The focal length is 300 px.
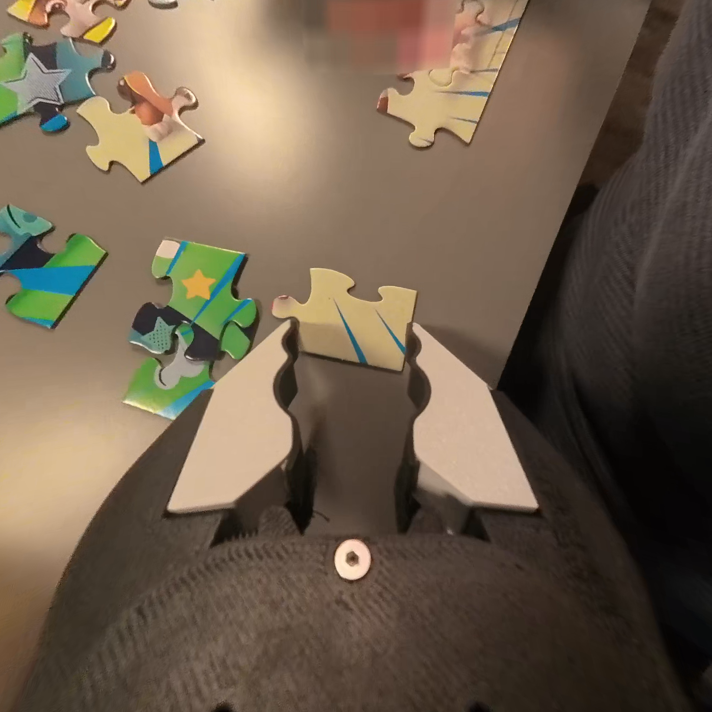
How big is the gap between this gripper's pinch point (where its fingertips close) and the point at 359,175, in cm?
8.8

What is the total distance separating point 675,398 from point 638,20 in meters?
0.256

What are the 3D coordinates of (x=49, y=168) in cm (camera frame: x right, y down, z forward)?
(-16.5, -10.1, 16.1)

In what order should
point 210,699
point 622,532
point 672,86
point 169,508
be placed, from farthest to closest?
point 622,532 → point 672,86 → point 169,508 → point 210,699

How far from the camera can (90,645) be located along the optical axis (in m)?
0.044

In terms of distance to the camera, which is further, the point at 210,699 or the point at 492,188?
the point at 492,188

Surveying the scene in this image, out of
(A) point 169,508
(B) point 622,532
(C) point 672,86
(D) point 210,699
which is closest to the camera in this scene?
(D) point 210,699

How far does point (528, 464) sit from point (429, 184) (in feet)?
0.519

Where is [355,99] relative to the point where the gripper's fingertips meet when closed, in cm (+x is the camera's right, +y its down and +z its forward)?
(-0.1, -13.6, 2.4)

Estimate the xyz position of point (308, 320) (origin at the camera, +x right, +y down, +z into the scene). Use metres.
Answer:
(-0.024, -0.018, 0.154)

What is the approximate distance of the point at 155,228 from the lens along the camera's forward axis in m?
0.159

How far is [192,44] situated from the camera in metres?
0.177

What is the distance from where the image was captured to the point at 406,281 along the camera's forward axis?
0.160m

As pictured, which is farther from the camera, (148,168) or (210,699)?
(148,168)

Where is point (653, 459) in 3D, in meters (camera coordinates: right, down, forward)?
(0.130, 0.045, 0.130)

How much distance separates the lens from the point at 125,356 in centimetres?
14.7

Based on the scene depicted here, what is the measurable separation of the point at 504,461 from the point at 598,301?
134 mm

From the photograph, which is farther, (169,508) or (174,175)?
(174,175)

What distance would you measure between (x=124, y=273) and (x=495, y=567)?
193 mm

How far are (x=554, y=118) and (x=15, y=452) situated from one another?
33.7cm

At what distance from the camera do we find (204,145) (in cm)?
16.7

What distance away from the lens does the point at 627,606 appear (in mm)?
48

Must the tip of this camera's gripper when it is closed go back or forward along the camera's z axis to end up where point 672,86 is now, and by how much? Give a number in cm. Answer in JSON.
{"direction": "back", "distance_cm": 3.0}

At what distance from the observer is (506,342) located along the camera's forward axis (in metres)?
0.157

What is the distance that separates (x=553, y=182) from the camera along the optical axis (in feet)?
0.567

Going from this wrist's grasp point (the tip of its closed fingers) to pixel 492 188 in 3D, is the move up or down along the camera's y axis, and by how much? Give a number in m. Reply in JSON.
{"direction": "up", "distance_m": 0.081}

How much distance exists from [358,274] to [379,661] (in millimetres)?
146
